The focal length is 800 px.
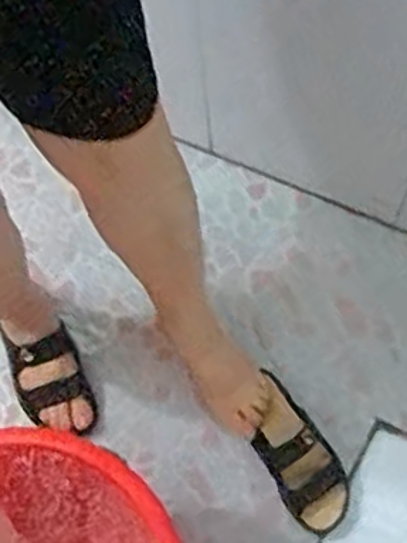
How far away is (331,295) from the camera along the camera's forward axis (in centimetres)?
117.4

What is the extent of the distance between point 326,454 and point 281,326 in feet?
0.681

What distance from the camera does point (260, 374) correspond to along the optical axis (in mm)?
1087

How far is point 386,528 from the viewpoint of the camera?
1032 mm

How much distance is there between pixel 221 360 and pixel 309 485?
0.203 m

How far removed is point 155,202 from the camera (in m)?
0.783

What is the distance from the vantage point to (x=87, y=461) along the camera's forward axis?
2.669 ft

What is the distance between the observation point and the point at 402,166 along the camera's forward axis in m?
1.020

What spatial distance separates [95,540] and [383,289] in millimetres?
583

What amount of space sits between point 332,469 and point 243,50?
20.90 inches

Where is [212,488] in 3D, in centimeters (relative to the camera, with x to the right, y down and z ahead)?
(1.0, 29.3, 106.3)

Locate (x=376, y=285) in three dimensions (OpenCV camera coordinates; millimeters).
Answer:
(253, 21, 1171)

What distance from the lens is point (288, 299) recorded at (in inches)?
46.34

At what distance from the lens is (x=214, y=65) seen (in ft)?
3.399

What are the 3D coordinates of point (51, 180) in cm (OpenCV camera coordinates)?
(-22.2, -12.9, 124.5)

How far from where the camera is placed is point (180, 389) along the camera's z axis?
1.124 m
